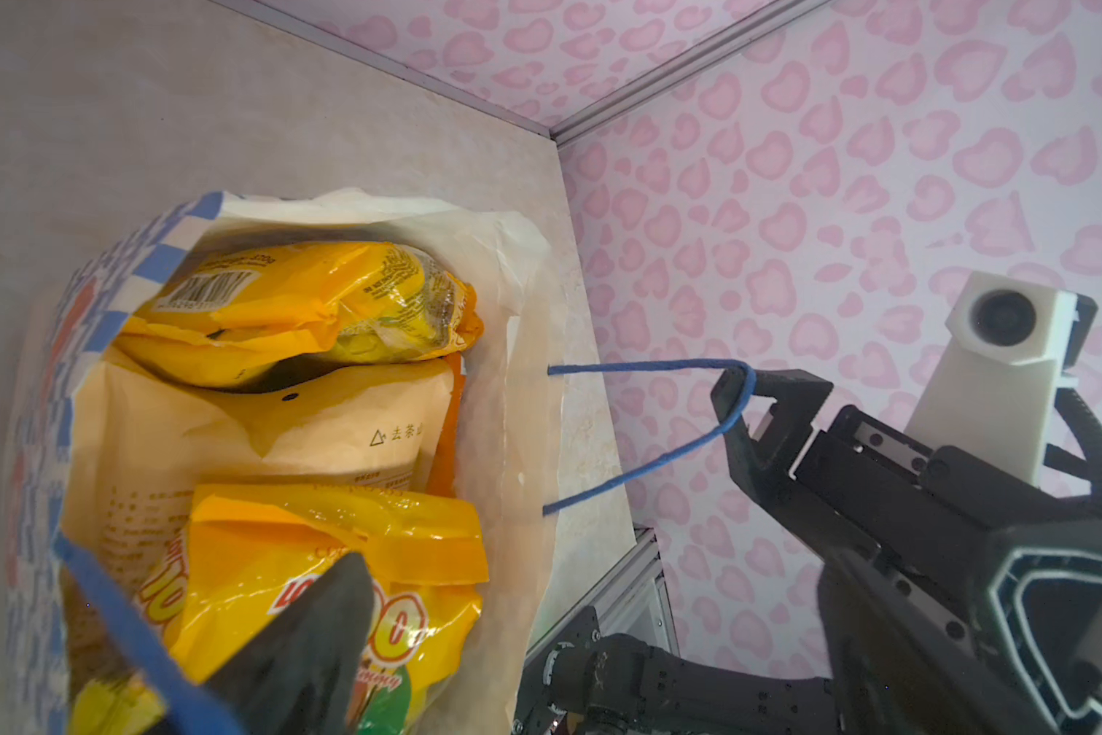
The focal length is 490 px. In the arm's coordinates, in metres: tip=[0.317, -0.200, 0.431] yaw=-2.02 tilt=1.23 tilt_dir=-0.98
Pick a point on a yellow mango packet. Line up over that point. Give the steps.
Yellow mango packet: pixel (337, 300)
Where the gripper would land: (219, 581)
Error right in the picture ≈ 0.006 m
Error up in the picture ≈ 0.101 m
Picture right, in the arm's axes = (cos(yaw), sin(yaw)) = (cos(-2.02), sin(-2.02)) = (-0.434, -0.901)
Picture up, in the arm's axes = (-sin(yaw), cos(yaw)) = (0.901, -0.434)
Move = error right × picture right + error up × picture up = 0.006 × (-0.434, -0.901) + 0.101 × (0.901, -0.434) = (0.088, -0.049) m
New position = tip + move = (0.317, -0.200) + (0.088, -0.049) = (0.405, -0.249) m
Length of the move = √(0.088² + (-0.049)²) = 0.101 m
Lined up to begin with (within 0.02 m)? 0.101 ≥ 0.02, so no
